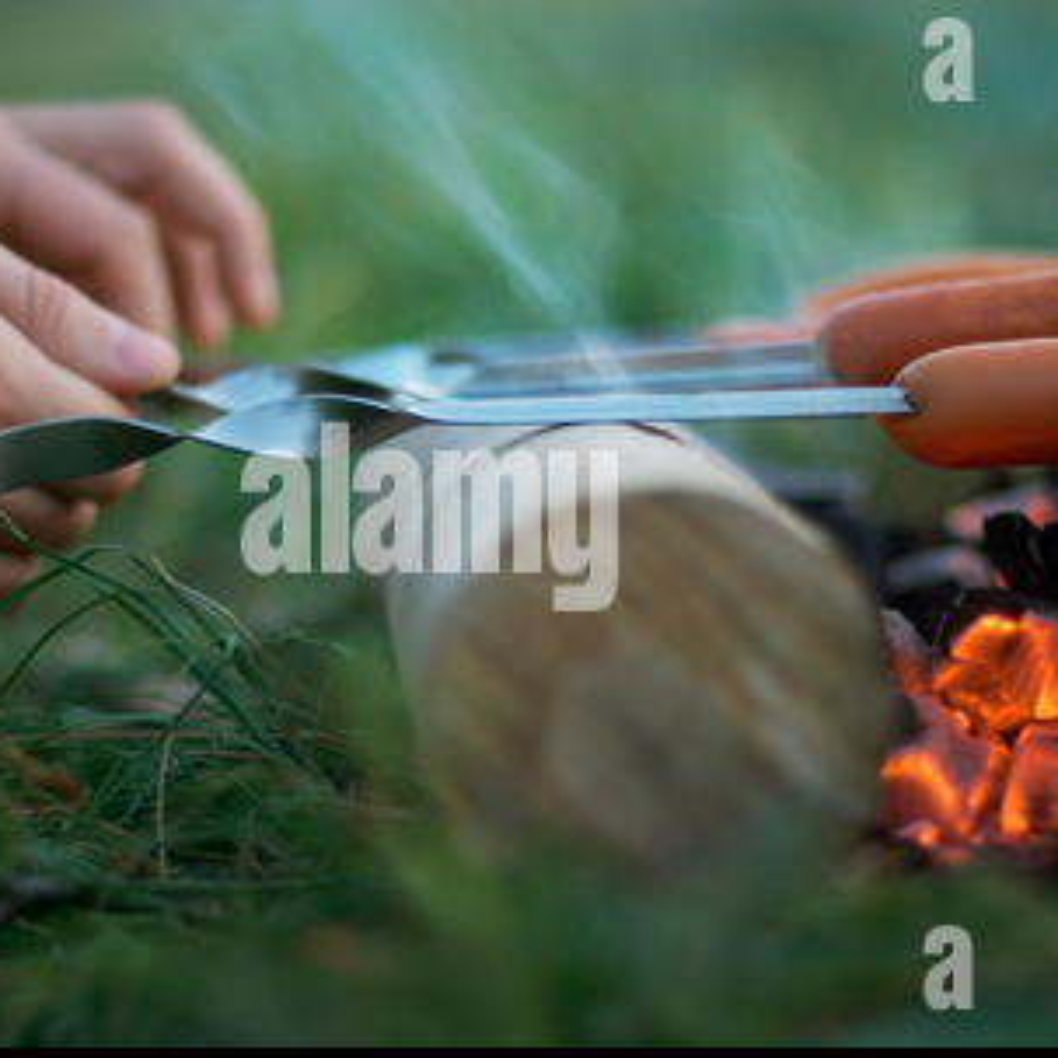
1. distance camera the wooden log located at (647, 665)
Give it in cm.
Approximately 53.4 centimetres.
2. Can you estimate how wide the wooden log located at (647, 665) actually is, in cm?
Roughly 11.0 centimetres.
